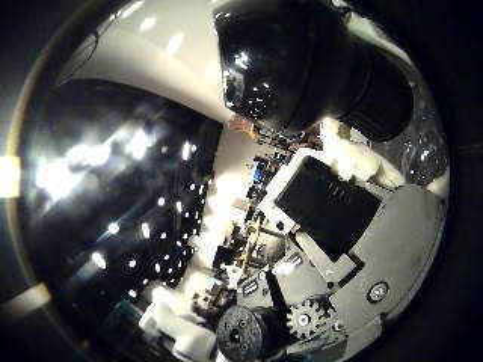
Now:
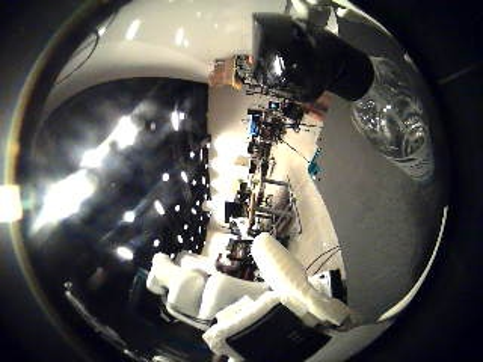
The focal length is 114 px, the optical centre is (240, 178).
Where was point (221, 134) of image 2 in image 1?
[224, 174]
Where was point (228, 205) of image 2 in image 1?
[220, 250]
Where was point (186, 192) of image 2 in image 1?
[176, 222]
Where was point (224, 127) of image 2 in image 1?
[228, 167]
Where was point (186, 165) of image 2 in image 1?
[183, 195]
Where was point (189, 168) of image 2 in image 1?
[186, 198]
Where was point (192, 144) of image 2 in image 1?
[195, 177]
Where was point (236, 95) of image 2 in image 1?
[247, 142]
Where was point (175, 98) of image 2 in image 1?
[190, 129]
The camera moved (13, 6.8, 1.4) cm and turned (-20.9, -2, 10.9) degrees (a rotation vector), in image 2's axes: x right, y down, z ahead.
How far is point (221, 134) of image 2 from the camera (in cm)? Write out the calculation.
In image 1: (224, 174)
Lens distortion: small
Corrected for the turn = (224, 174) rotated by (20.9, 2, -10.9) degrees = (222, 133)
Disparity in x = 222 - 221 = 1 px, too small to triangulate
Estimated depth: about 553.2 cm
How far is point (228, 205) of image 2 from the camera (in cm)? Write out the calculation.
In image 1: (220, 250)
Lens distortion: too large to triangulate
Estimated depth: about 222.8 cm
